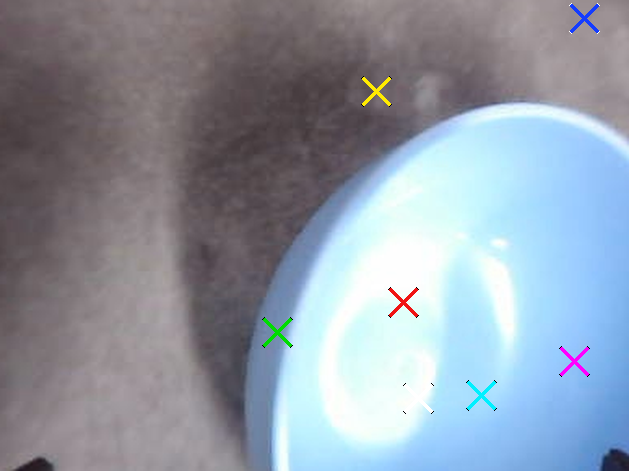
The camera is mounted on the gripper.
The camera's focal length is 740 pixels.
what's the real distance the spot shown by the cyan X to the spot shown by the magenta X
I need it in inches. Roughly 1.2 inches in a straight line.
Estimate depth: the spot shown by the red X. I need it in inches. It's 8.2 inches away.
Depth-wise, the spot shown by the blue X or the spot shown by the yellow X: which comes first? The spot shown by the yellow X is in front.
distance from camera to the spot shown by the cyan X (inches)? 8.7 inches.
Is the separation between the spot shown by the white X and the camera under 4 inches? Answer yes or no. No.
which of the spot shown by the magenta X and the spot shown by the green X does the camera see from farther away The spot shown by the magenta X lies farther out.
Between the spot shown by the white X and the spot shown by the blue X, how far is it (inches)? I get 5.6 inches.
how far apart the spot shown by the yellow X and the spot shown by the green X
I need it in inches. About 3.8 inches apart.
